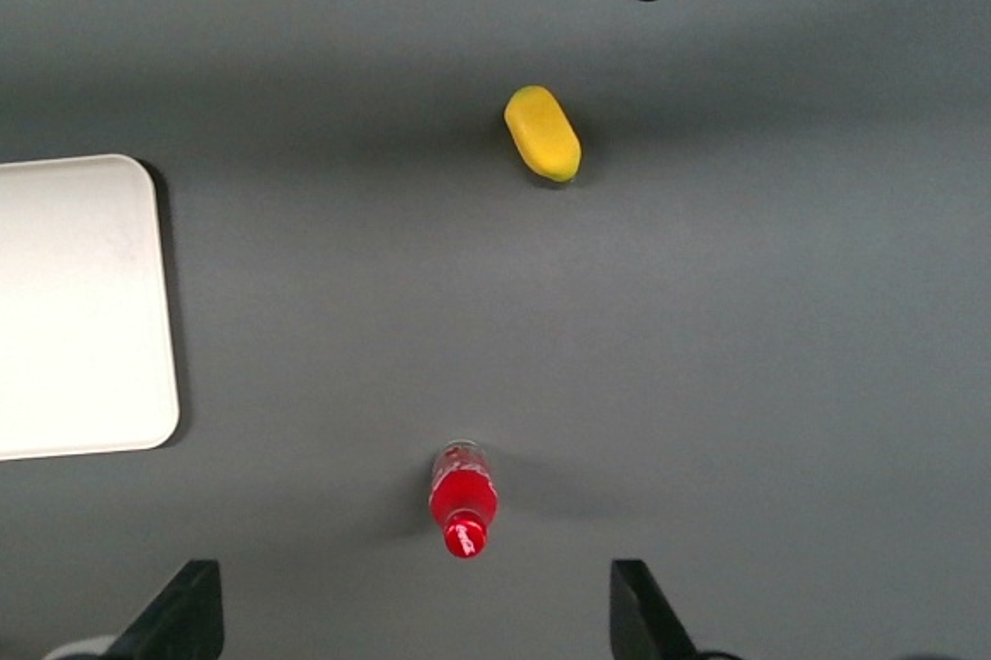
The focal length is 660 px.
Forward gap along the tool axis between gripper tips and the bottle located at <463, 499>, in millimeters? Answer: Approximately 297 millimeters.
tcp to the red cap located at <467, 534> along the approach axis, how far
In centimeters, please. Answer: Approximately 26.1 centimeters.
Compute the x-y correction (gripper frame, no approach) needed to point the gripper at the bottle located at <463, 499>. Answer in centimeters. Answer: Right by 1.7 centimeters and down by 9.3 centimeters.
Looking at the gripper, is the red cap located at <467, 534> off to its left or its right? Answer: Right.
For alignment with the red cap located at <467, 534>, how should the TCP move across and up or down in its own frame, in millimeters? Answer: Right by 19 millimeters and down by 103 millimeters.
